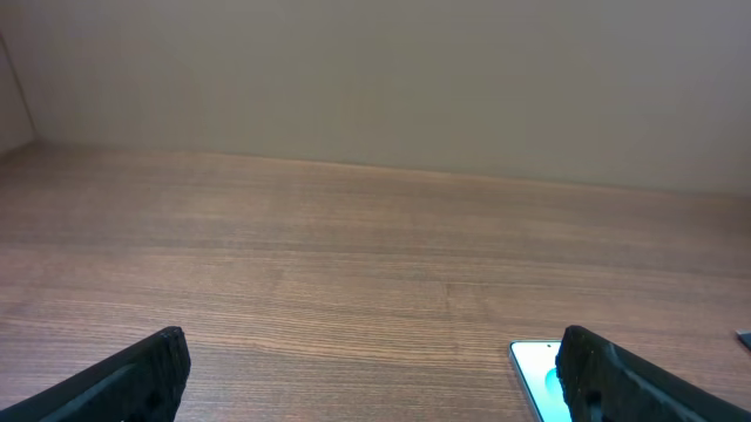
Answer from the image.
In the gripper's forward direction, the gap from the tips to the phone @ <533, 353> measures 16 cm.
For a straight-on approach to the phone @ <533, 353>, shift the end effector 13 cm right and 17 cm down.
